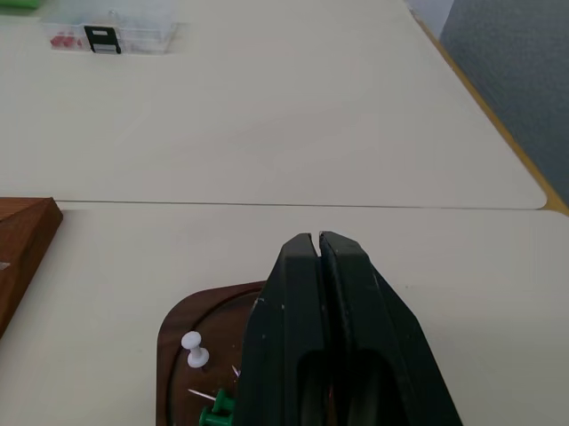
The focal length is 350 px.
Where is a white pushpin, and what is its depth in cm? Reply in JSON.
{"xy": [198, 357], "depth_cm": 13.5}
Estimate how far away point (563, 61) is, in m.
0.395
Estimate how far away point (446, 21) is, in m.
0.557
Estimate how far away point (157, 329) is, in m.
0.160
